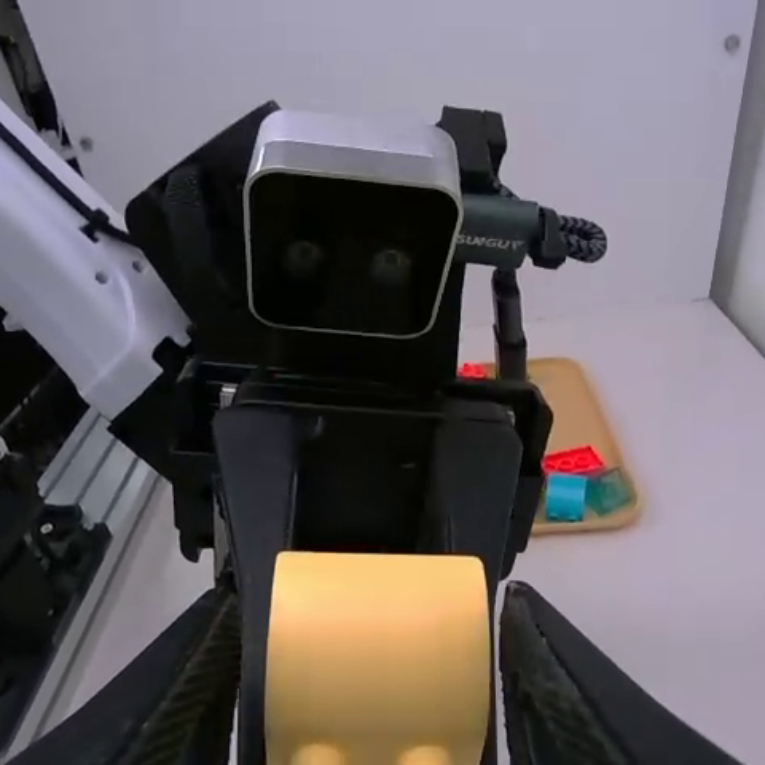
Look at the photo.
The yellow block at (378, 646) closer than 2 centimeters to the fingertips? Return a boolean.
true
